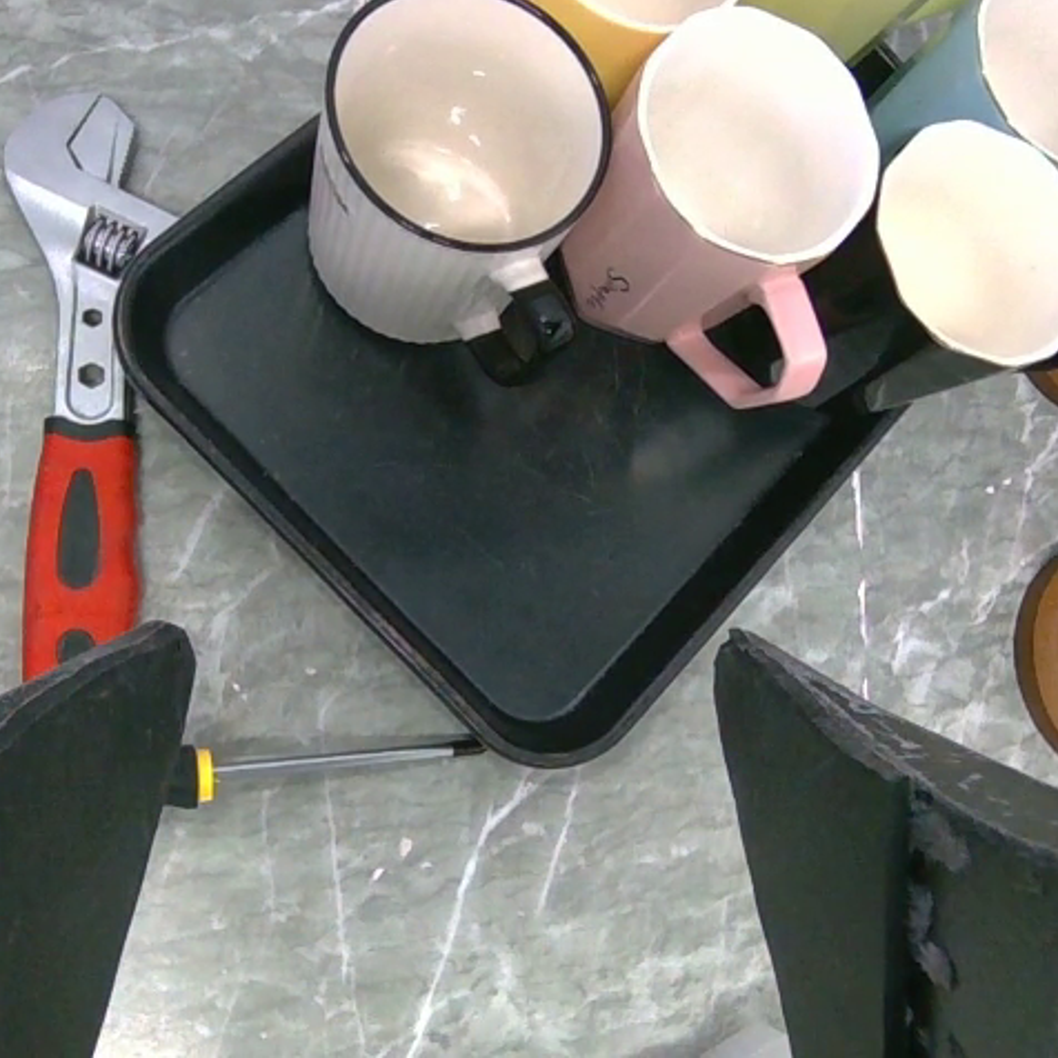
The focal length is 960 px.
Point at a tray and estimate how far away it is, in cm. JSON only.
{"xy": [545, 525], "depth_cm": 37.4}
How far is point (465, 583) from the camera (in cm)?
36.3
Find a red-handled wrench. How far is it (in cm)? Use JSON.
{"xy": [74, 141], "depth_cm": 34.1}
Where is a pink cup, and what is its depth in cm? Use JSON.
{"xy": [734, 196], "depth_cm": 30.7}
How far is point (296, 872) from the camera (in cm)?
33.6
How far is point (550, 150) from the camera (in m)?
0.308
